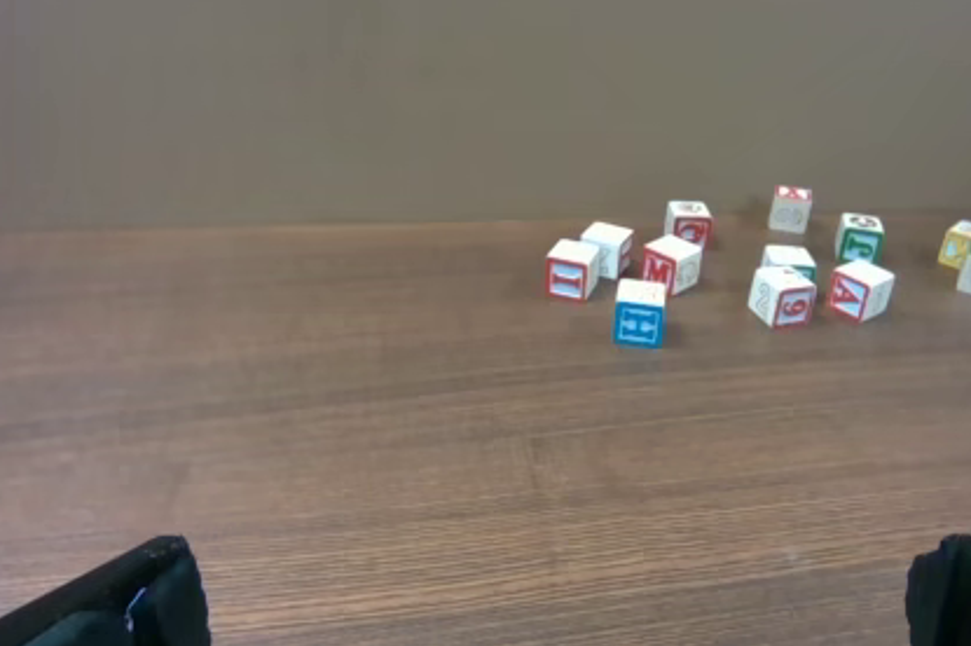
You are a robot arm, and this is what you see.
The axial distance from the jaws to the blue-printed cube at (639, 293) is 13.9 inches.
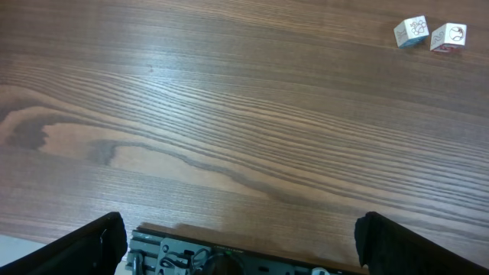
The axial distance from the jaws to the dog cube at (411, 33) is 12.6 inches.
